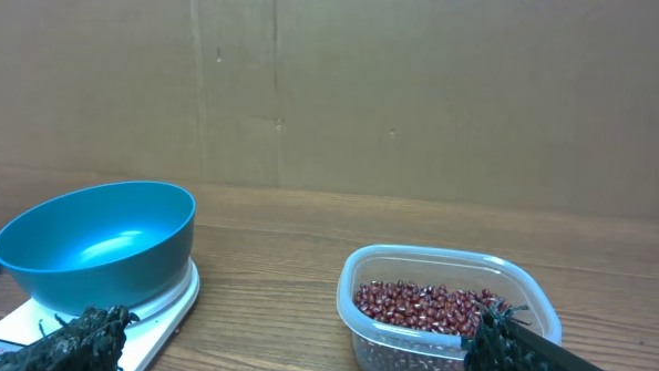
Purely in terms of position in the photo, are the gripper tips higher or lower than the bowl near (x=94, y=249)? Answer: lower
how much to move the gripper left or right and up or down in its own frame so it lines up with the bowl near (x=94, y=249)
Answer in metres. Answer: left: 0.229, down: 0.144
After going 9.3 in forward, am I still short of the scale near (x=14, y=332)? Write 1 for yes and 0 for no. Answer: 0
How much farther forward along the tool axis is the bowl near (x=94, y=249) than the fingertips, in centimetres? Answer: 26.0
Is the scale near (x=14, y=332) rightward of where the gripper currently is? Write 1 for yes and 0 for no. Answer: 0
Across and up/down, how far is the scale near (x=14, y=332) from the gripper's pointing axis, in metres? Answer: left: 0.253, down: 0.168
